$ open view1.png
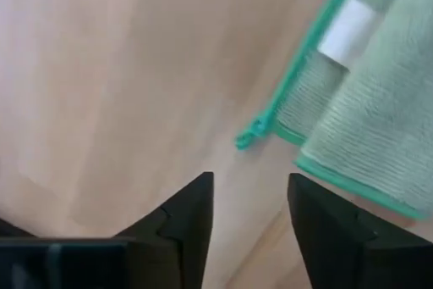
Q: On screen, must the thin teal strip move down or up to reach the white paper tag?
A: up
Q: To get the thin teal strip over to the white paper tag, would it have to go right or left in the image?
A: right
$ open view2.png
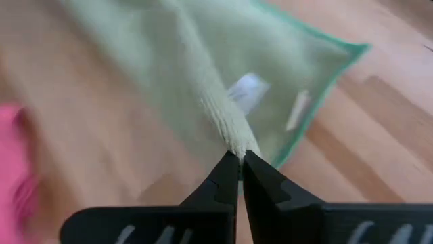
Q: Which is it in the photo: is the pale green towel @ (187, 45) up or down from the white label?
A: up
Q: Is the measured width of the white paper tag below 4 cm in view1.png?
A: yes
